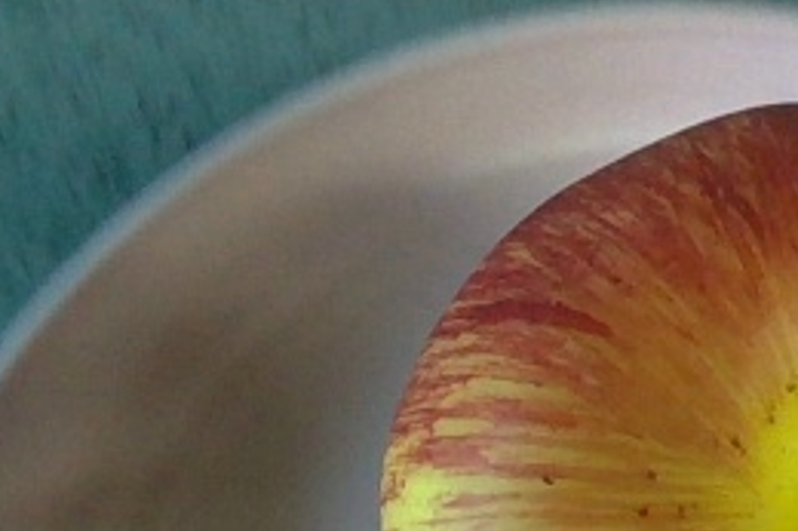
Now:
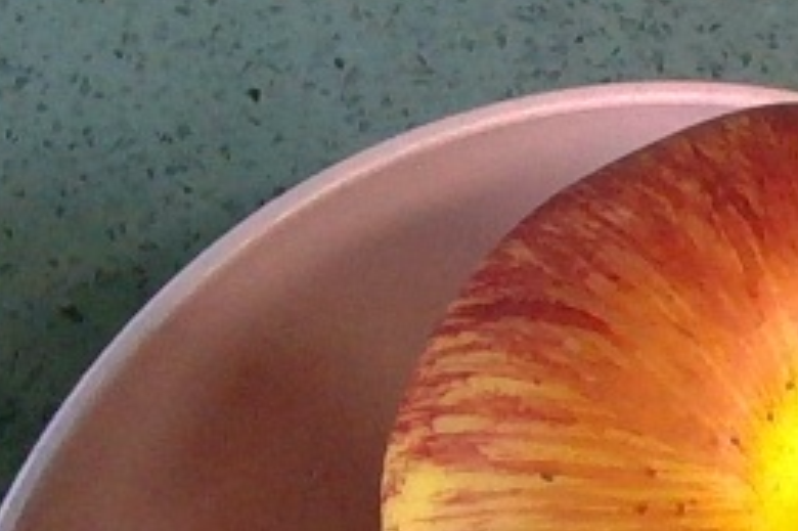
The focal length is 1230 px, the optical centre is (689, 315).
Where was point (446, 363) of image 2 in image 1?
moved
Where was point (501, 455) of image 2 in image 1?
moved
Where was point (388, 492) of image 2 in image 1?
on the gripper
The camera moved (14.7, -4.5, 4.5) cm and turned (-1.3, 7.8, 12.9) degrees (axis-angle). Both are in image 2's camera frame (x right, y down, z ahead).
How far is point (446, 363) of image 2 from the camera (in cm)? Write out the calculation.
Match in image 1: it moved, so can't triangulate
Estimated depth ≈ 8.2 cm
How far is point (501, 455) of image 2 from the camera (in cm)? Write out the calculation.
Match in image 1: it moved, so can't triangulate
Estimated depth ≈ 7.7 cm
